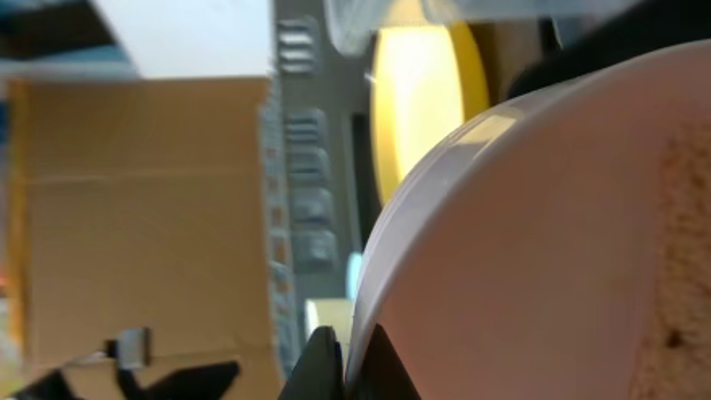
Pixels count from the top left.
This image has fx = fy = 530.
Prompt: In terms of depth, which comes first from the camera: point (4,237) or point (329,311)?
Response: point (329,311)

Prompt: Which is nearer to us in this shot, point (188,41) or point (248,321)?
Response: point (188,41)

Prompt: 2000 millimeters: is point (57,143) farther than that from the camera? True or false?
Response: false

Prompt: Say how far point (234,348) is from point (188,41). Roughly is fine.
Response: about 655 millimeters

